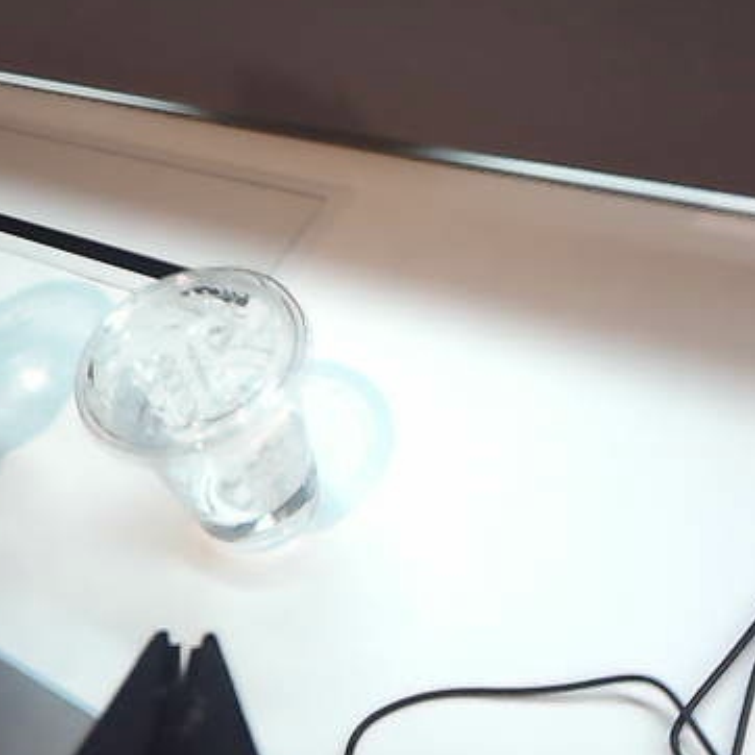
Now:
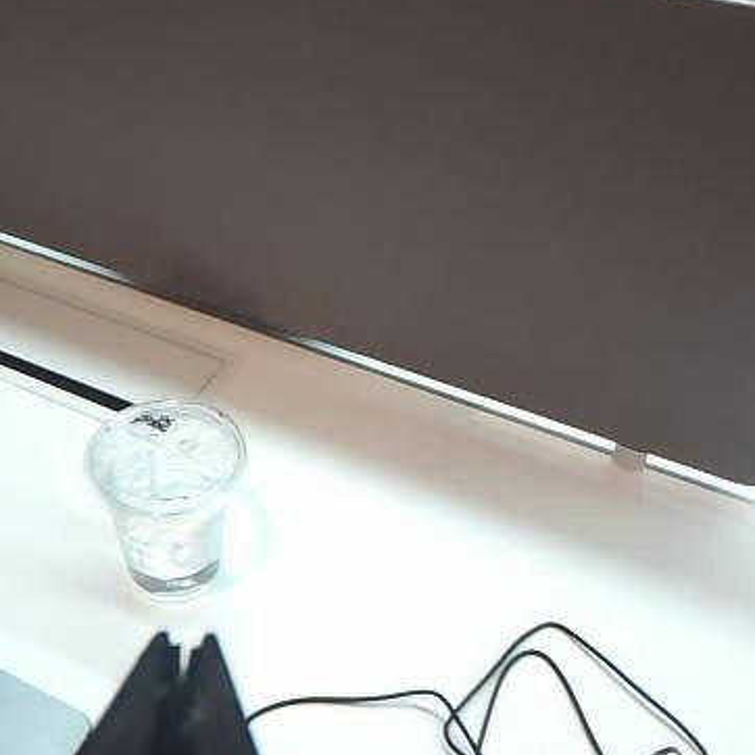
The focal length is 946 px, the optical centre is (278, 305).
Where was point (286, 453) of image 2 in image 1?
[411, 316]
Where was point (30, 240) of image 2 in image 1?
[89, 86]
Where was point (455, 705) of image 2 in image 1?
[687, 699]
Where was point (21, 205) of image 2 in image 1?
[55, 40]
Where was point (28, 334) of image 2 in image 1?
[82, 203]
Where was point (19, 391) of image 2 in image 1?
[71, 277]
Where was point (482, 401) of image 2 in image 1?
[705, 199]
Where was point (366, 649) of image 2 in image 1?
[537, 606]
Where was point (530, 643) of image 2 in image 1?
out of view
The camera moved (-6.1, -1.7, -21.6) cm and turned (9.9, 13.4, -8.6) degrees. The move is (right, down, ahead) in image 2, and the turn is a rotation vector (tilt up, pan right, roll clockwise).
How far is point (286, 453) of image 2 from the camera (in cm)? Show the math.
Same point in image 1: (411, 316)
Lens distortion: small
Corrected for the turn = (411, 316) rotated by (-9.9, -13.4, 8.6) degrees = (174, 485)
Disparity in x = 174 − 286 = -112 px
Pixels from centre = 174 − 278 = -104 px
Depth = (focal length × move right − pixels from centre × move ahead) ÷ disparity = (946 × (-6.1) − (-104) × (-21.6)) ÷ (-112) = (-5770.6 − 2246.4) ÷ (-112) = -8017 ÷ (-112) = 71.6 cm
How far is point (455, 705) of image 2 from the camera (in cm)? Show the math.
Same point in image 1: (687, 699)
Lens distortion: small
Corrected for the turn = (687, 699) rotated by (-9.9, -13.4, 8.6) degrees = (395, 917)
Disparity in y = 917 − 705 = 212 px
Pixels from centre = 917 − 305 = 612 px
Depth = (focal length × move down − pixels from centre × move ahead) ÷ disparity = (946 × (-1.7) − 612 × (-21.6)) ÷ 212 = (-1608.2 − (-13219.2)) ÷ 212 = 11611 ÷ 212 = 54.8 cm
